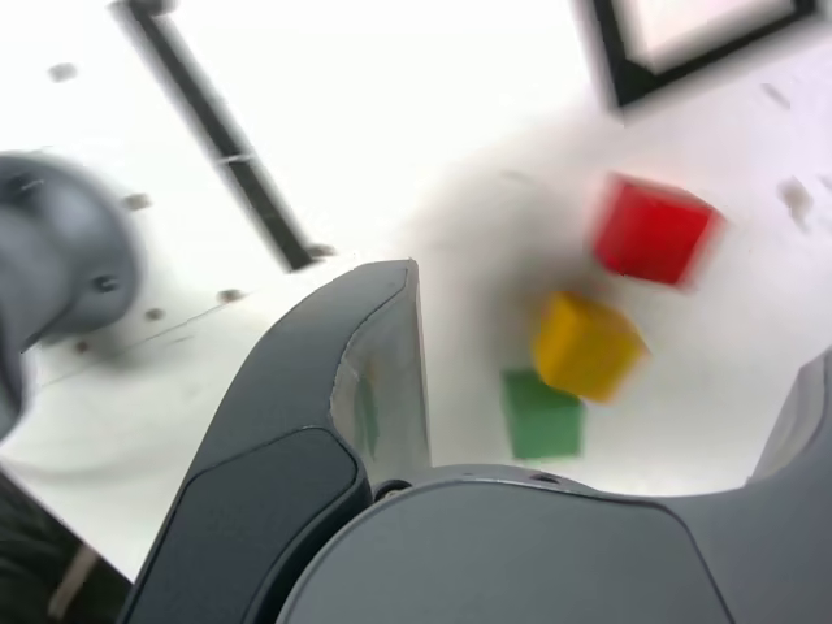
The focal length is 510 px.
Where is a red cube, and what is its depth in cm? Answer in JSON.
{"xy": [651, 229], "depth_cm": 23.3}
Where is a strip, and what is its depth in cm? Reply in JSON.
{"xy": [221, 137], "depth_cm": 25.6}
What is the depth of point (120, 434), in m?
0.354
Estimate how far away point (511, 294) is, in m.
0.293
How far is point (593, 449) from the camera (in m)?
0.346
